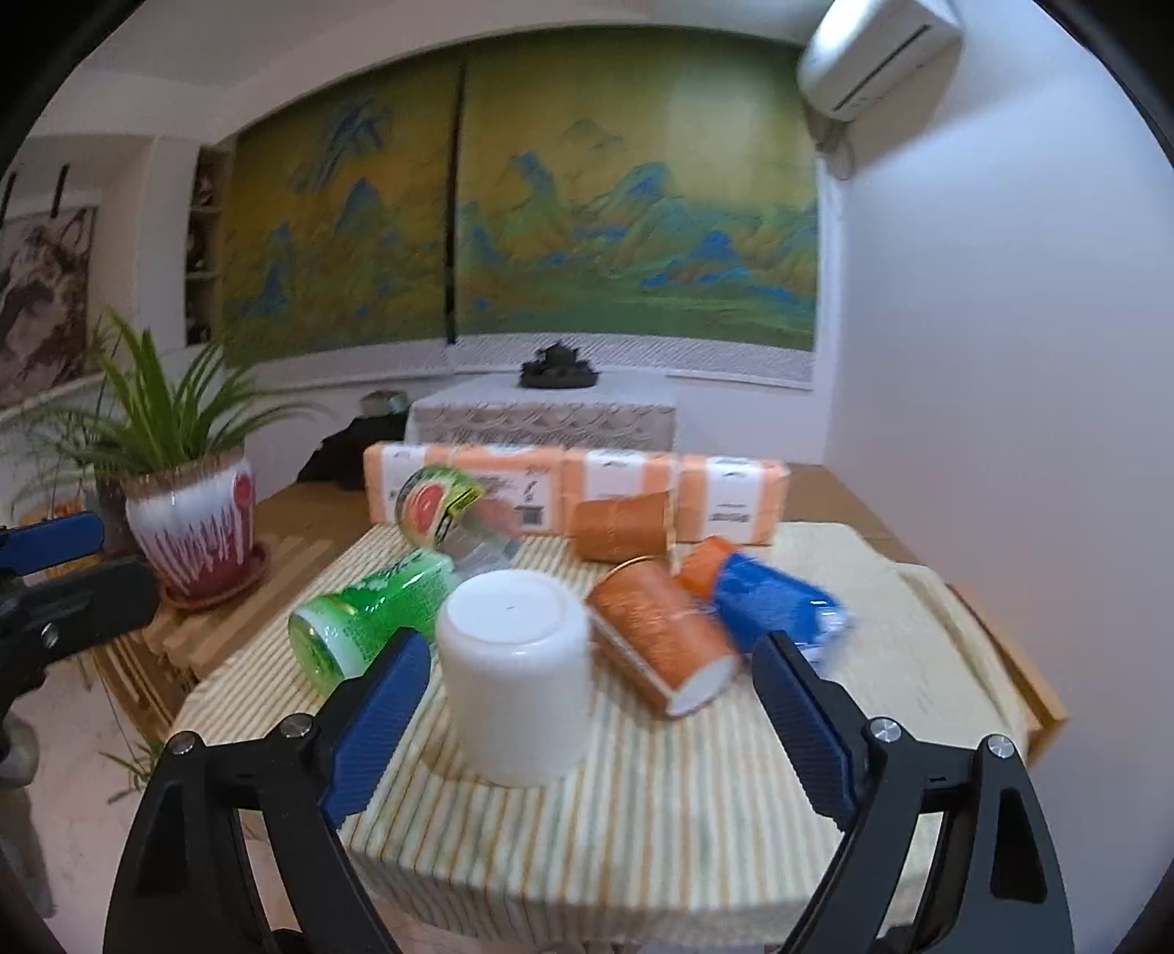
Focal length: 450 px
Prompt: If a tracker's offset is estimated x minus true x (rightward positive), and it put the estimate on the orange paper cup at x=654, y=630 when the truth was the green plastic bottle at x=336, y=630, is the offset positive or negative?
Response: positive

Prompt: If the green plastic bottle at x=336, y=630 swapped spots with whatever lies at the centre of the frame, would the green plastic bottle at x=336, y=630 head right or left?
Response: right

